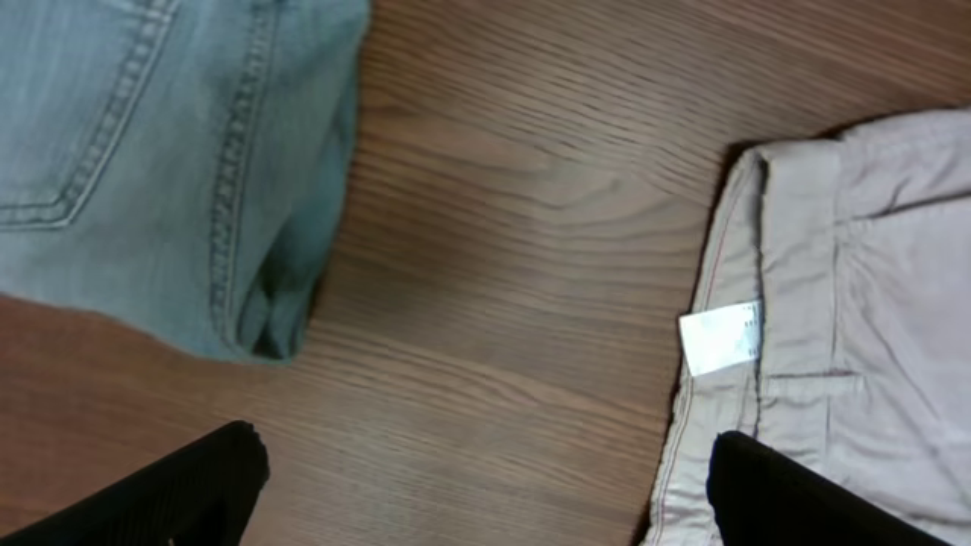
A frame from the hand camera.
> For lining up with the denim shorts at pixel column 179, row 99, which lateral direction is correct for the gripper?
left
> In the camera image, is the beige shorts at pixel column 841, row 235 up or down from the denim shorts at pixel column 179, row 99?
down
> keeping the gripper still, which horizontal direction in the frame should the white label go to line up with it?
left
> Centring the beige shorts at pixel column 841, row 235 horizontally in the frame: does it need to travel right or left?
left
> Which direction on screen, down or up, brings the white label to the denim shorts at pixel column 179, row 99?
up
